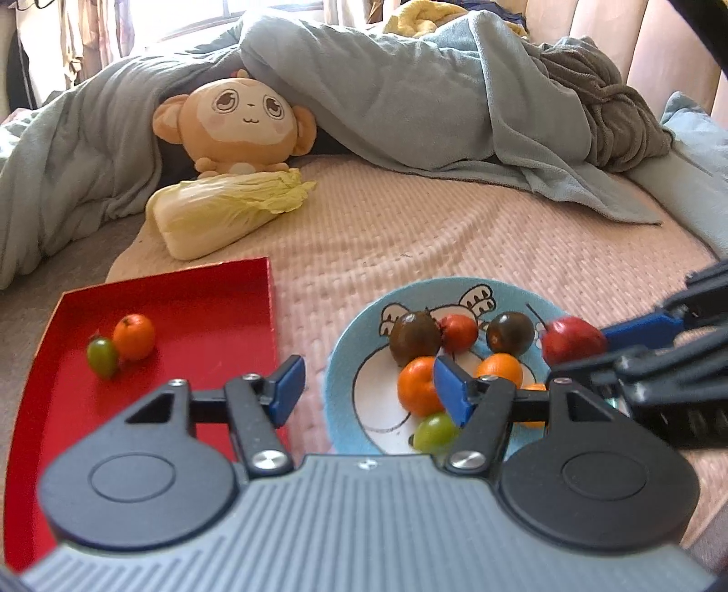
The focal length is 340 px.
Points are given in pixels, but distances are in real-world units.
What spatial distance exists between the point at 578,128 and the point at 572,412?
54.3 cm

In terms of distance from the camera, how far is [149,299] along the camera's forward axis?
0.278m

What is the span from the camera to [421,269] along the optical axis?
316 mm

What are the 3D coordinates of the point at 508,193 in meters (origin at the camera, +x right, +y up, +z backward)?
(0.191, 0.118, -0.422)

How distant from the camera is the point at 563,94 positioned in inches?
16.27

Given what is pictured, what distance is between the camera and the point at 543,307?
0.250 m

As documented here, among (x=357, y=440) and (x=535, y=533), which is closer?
(x=535, y=533)

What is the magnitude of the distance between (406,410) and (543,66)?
57.6 centimetres

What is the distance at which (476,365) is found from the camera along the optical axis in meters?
0.242

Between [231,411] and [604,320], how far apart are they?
1.032 ft

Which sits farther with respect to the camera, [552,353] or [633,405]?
[552,353]

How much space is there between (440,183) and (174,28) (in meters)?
2.303

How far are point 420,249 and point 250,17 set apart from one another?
21.12 inches

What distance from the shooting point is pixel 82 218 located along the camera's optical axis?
39.0 cm

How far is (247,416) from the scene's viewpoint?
7.7 centimetres

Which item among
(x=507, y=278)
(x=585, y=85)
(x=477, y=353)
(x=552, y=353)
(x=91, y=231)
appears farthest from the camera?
(x=585, y=85)

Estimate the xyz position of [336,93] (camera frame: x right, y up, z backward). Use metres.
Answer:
(-0.046, 0.271, -0.435)

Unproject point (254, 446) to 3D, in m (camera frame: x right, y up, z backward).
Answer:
(-0.025, -0.036, -0.064)

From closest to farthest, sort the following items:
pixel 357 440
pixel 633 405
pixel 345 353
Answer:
1. pixel 633 405
2. pixel 357 440
3. pixel 345 353

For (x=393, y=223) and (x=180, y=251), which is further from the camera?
(x=393, y=223)

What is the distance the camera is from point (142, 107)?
1.182 feet

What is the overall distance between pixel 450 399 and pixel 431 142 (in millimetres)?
422

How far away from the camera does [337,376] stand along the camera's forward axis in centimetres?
21.4
